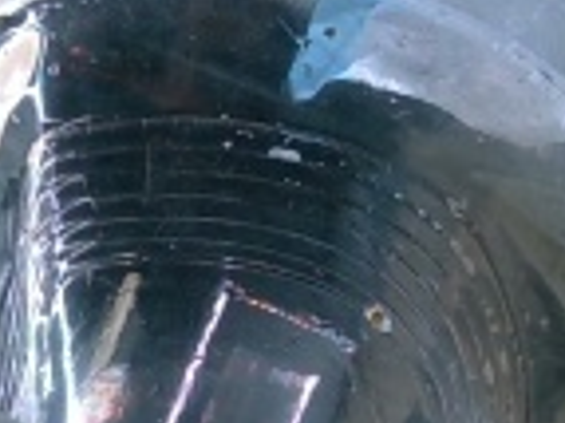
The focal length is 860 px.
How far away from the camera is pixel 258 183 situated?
13.1cm

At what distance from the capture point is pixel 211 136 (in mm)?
123

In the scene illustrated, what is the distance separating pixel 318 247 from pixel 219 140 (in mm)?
26

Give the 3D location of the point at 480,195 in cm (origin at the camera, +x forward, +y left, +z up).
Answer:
(10.8, -2.3, 0.2)

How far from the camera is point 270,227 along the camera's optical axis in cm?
13.8

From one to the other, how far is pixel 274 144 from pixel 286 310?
1.39 inches

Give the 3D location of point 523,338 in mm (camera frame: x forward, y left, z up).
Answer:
(99, -26, -14)

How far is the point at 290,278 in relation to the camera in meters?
0.14

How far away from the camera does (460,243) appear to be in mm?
114

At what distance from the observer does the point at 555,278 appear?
0.313ft

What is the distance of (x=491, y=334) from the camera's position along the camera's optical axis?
0.353 ft

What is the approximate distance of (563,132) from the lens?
94 mm

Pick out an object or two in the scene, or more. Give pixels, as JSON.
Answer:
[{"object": "clear cup", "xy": [270, 298]}]

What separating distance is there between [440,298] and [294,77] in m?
0.04
